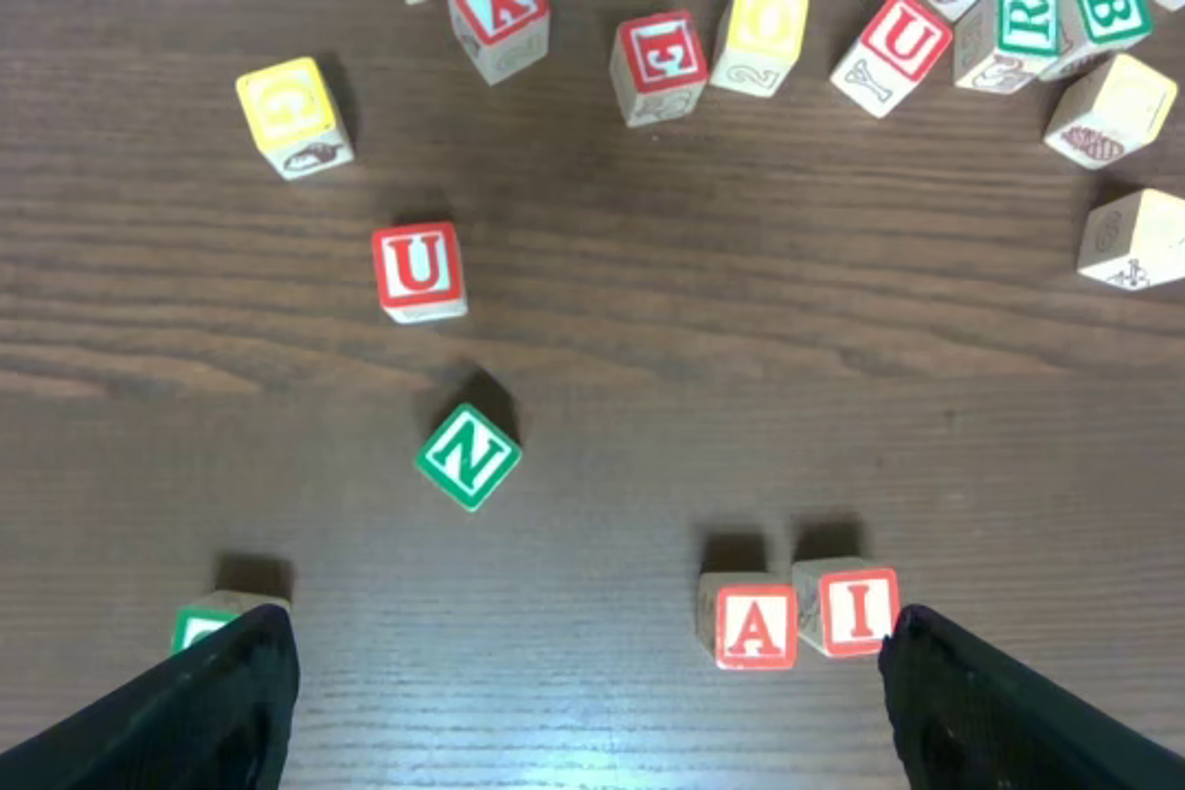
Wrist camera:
Q1. Were the cube at (x=1113, y=108) exchanged with an item placed at the very middle of the picture, in which direction, right or left, would the cube at (x=1113, y=108) be carried?
A1. Left.

Q2. If you trim the photo inward from its left edge, which gets cut off first, the yellow block at (x=284, y=97) or the cube at (x=1113, y=108)?
A2. The yellow block.

Q3. Which side edge, left or right, could the yellow block at (x=284, y=97) reach only after the longer sideways trip?
A3. Right.

